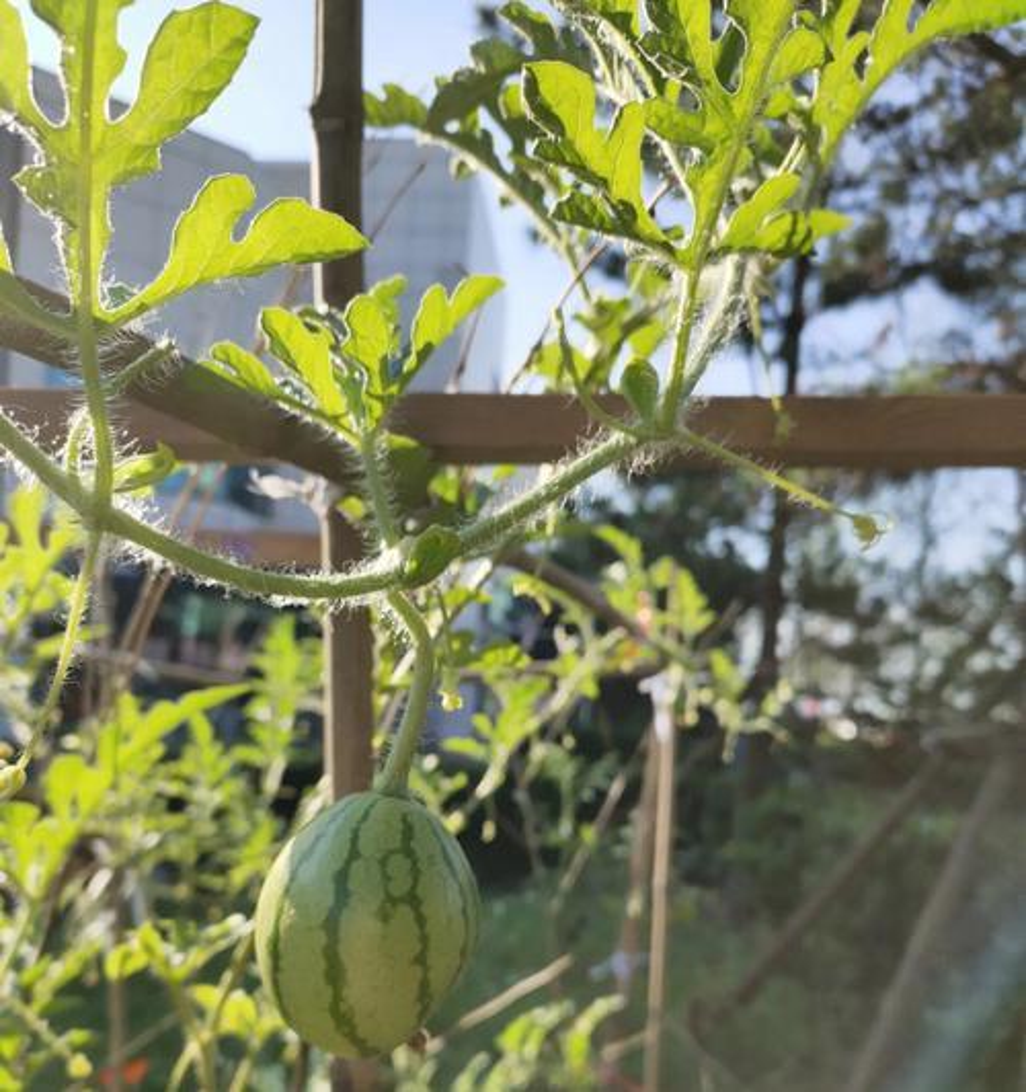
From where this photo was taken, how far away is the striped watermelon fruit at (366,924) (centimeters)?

I'd estimate 40.8 cm.

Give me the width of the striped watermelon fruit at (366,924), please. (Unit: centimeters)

Around 4.7 cm across.

